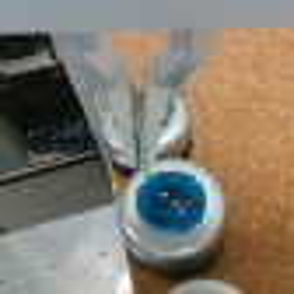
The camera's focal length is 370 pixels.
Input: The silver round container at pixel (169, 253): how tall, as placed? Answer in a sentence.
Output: In this pose, the height of the silver round container at pixel (169, 253) is 4.2 centimeters.
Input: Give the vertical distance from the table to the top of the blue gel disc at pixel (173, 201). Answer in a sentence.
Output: Measured up from the table, the highest point of the blue gel disc at pixel (173, 201) is at 4.8 centimeters.
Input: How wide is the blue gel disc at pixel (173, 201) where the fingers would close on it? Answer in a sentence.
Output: For the blue gel disc at pixel (173, 201), the width is 3.8 centimeters.
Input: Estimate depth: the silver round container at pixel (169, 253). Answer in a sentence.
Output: The camera sees the silver round container at pixel (169, 253) at a depth of 20.9 centimeters.
